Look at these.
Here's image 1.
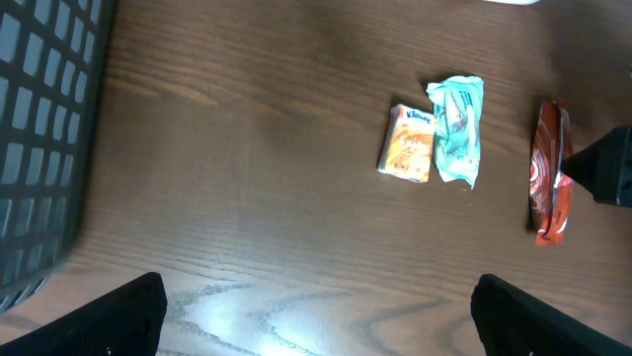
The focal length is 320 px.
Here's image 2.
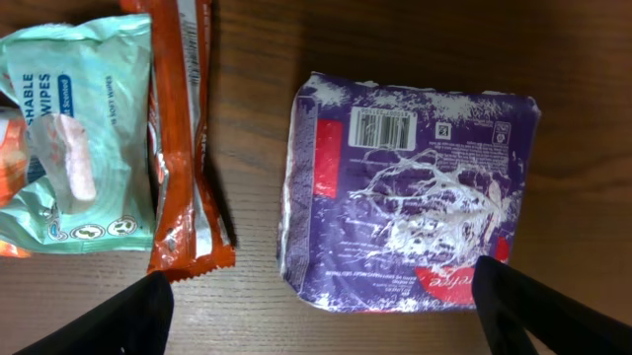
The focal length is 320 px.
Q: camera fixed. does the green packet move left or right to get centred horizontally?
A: Right
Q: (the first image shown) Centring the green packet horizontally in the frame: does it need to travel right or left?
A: Left
